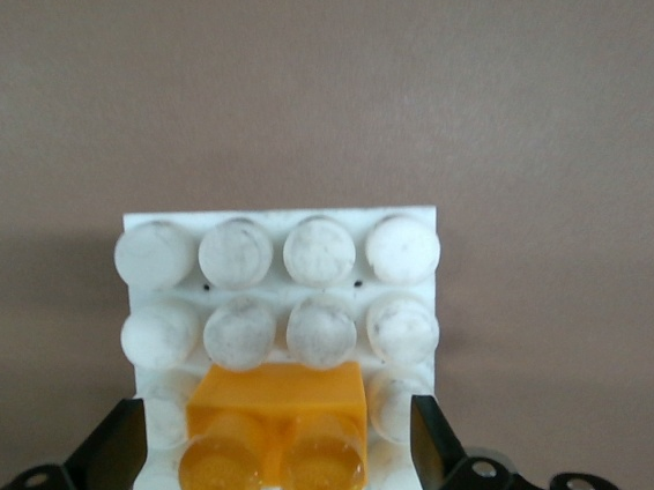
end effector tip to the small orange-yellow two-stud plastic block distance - 1.9 centimetres
